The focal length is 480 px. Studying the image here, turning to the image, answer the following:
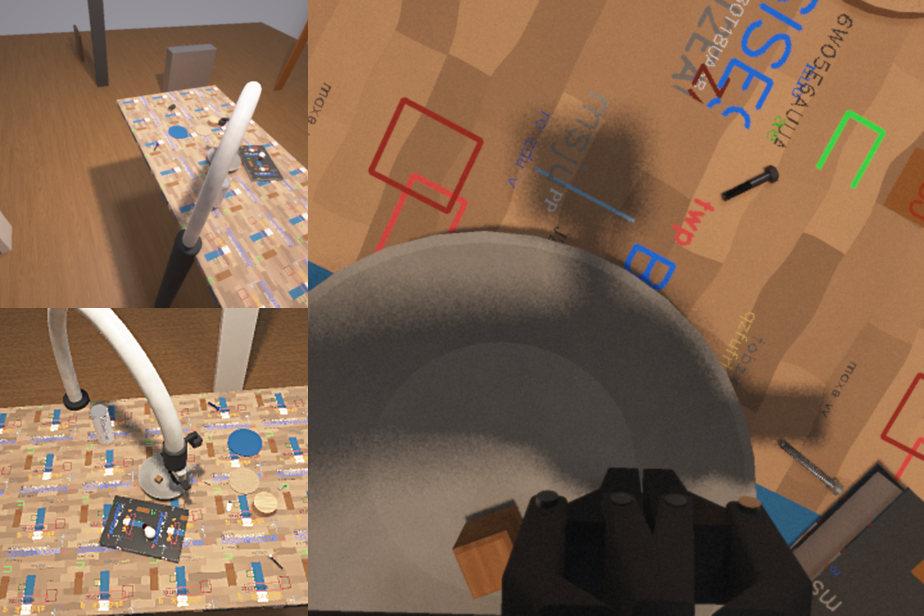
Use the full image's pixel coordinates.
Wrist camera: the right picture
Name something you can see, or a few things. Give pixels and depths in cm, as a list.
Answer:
- bolt (813,469): 16.1 cm
- block (486,549): 14.3 cm
- plate (492,406): 15.6 cm

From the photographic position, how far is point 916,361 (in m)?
0.162

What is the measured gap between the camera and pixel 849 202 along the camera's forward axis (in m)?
0.155

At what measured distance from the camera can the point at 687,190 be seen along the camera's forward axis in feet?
0.503

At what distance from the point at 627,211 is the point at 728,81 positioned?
0.050 m

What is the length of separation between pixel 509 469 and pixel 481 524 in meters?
0.018

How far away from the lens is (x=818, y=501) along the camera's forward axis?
167 millimetres

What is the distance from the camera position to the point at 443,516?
0.159 meters

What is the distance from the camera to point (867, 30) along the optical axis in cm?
14.9

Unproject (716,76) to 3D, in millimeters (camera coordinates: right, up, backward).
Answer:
(31, 71, -149)

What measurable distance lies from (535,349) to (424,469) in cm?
5.4

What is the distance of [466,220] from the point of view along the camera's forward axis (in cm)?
15.2

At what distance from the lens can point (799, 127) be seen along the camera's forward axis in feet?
0.498

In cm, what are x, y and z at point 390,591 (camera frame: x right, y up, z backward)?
(-7.3, -9.2, -15.7)

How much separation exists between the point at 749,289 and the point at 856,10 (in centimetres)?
9.0

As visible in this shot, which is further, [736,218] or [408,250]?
[736,218]
